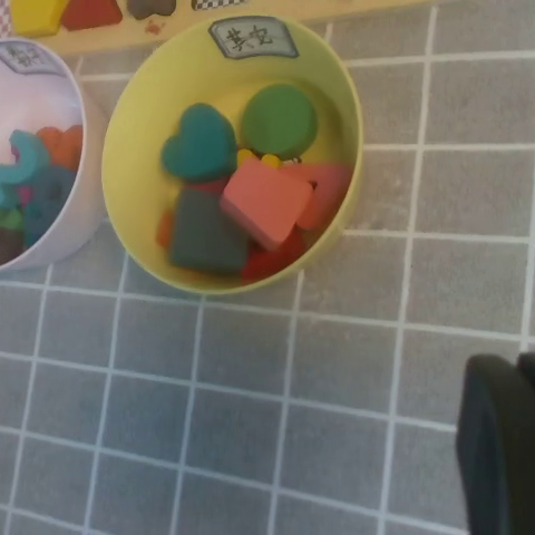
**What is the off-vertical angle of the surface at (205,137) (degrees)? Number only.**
89

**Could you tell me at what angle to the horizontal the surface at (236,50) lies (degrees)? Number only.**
76

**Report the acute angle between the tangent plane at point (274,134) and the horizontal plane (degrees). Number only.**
2

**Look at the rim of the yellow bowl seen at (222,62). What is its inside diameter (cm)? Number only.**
11.6

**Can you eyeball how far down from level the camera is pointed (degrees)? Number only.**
66

